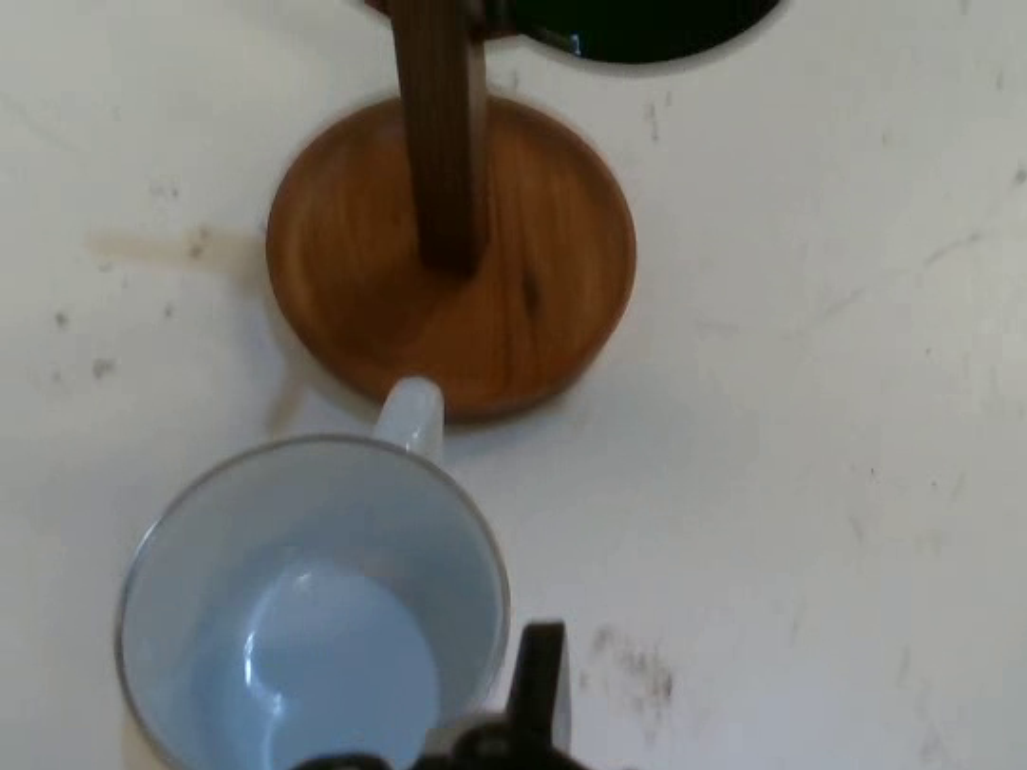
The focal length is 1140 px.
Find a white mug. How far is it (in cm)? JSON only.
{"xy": [312, 626], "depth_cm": 41.1}
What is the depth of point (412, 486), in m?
0.353
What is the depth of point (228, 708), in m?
0.391
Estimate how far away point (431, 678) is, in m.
0.409
